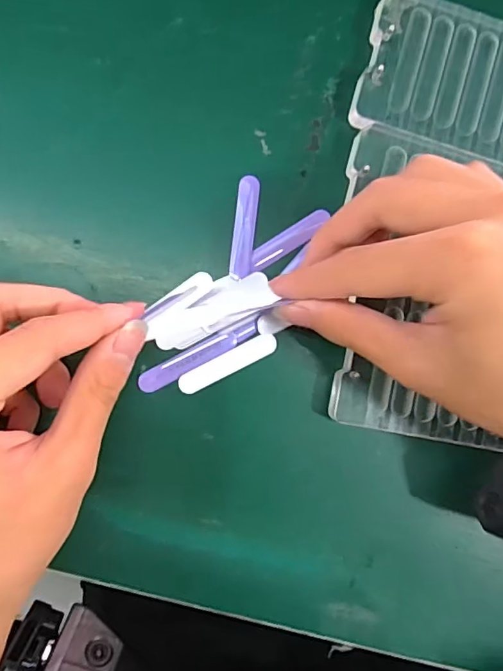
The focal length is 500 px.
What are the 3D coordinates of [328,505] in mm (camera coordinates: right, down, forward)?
(39, 85, 252)

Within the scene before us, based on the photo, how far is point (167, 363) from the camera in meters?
0.24

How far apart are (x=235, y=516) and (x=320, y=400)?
70 mm

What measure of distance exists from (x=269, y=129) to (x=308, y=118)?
2.0 cm

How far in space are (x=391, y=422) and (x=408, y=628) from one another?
0.11 metres

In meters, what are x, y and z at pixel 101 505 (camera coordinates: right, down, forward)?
(-0.071, 0.081, 0.238)

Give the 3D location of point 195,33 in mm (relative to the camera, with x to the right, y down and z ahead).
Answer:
(-27, -147, 246)

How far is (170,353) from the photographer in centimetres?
24.1

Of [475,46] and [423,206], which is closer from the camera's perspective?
[423,206]

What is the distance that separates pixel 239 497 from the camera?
24.5cm

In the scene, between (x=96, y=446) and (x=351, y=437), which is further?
(x=351, y=437)

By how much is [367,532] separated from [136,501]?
4.56 inches

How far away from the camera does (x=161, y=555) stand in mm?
243

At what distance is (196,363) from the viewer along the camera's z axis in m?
0.24

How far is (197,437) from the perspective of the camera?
0.24 m

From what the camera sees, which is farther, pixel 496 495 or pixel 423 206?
pixel 496 495

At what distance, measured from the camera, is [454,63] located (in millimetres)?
246

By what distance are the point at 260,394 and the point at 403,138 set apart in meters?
0.14

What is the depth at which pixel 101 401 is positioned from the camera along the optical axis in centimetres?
20.0

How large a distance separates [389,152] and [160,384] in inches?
6.16

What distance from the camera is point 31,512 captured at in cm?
17.8
